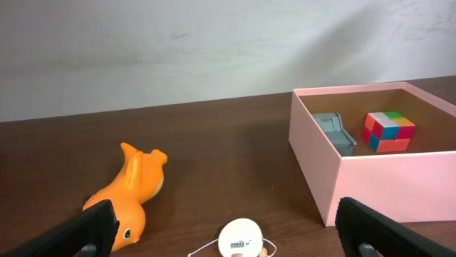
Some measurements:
To get the orange toy more centred, should the arm rotate the camera a bit right?
=> no
If only the left half of the picture were blacked out, would the colour cube at pixel (388, 131) be mostly blacked out too?
=> no
If y counts upward from the bottom of the image, does min(y of the colour cube at pixel (388, 131), y of the orange toy) equal the y of the colour cube at pixel (388, 131)?
=> no
Which would a vertical shutter slit moving right-to-left across the frame expose last, the colour cube at pixel (388, 131) or the orange toy?
=> the orange toy
